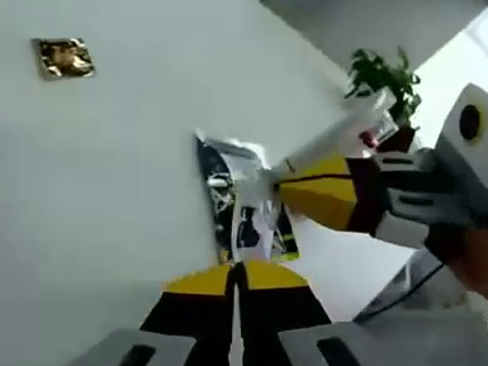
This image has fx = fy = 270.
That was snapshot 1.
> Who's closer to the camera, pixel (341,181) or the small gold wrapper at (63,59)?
pixel (341,181)
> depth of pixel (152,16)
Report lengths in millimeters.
approximately 353 mm
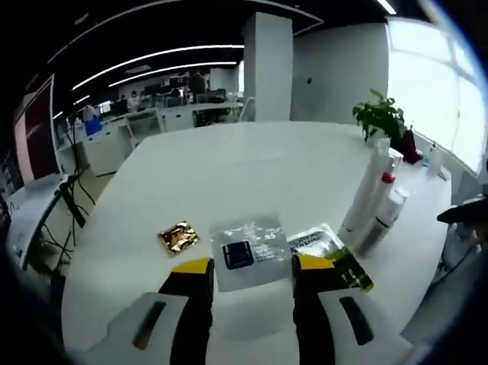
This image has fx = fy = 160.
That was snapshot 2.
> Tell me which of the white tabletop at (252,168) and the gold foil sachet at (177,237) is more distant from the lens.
the white tabletop
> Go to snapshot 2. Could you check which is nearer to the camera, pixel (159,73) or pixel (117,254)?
pixel (117,254)
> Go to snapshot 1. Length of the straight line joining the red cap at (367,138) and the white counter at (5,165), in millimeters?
approximately 383 mm
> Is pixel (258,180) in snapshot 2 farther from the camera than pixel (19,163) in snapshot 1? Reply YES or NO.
YES
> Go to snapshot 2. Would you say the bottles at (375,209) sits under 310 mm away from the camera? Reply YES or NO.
YES
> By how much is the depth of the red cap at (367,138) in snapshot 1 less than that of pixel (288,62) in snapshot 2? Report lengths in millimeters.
1960 mm
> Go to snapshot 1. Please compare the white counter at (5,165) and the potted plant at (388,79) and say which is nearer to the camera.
the white counter
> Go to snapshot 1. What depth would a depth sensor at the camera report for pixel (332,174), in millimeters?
approximately 166 mm
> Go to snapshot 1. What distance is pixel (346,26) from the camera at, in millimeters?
approximately 2480 mm
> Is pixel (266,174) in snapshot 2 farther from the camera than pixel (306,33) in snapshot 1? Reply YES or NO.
NO
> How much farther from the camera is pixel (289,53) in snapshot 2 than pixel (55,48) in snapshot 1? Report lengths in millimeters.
1981 mm
